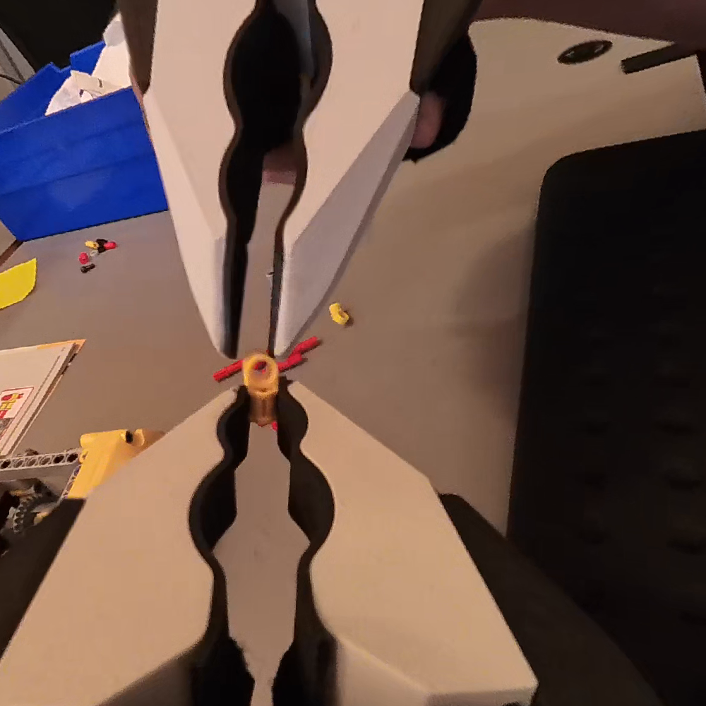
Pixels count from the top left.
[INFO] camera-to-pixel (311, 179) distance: 13.2 cm.
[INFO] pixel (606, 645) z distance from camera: 7.2 cm.
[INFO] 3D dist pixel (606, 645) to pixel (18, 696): 7.1 cm.
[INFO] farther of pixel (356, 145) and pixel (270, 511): Pixel (270, 511).
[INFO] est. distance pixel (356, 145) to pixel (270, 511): 15.9 cm.
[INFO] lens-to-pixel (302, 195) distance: 13.2 cm.
